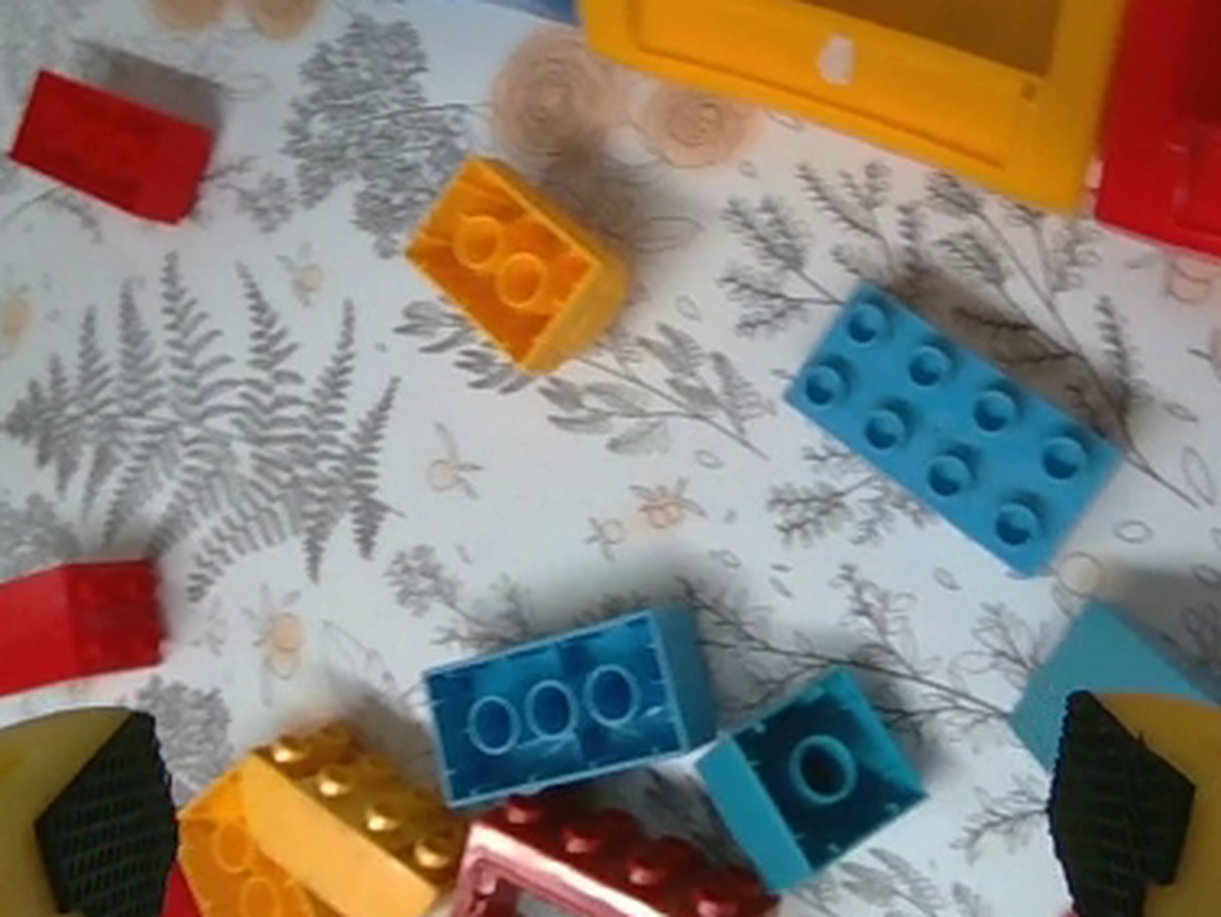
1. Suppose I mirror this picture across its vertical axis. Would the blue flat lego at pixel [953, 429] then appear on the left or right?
Left.
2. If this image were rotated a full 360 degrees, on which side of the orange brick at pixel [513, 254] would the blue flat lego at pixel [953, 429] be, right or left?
Right.
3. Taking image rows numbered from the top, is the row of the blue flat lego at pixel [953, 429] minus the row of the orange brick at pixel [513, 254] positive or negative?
Positive.
